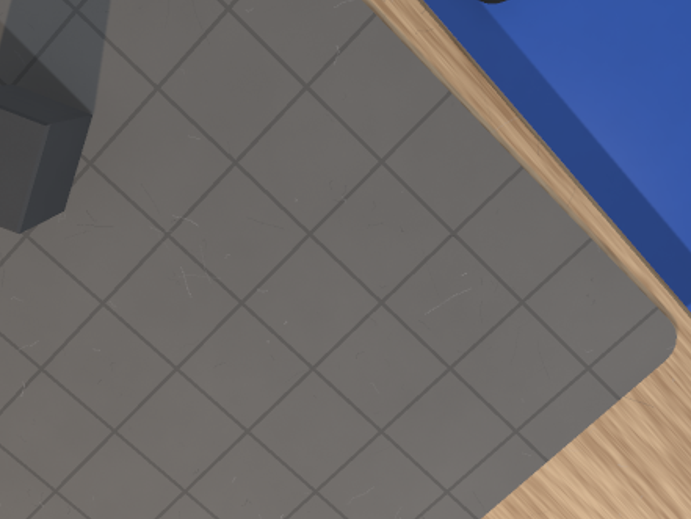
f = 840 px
sensor-to-block near x=10, y=156 distance	32.0 centimetres
which farther the surface at x=433, y=85 vs the surface at x=635, y=234	The surface at x=635, y=234
the surface at x=422, y=94 depth from viewpoint	36.2 centimetres
the surface at x=591, y=504 camera distance	40.8 centimetres
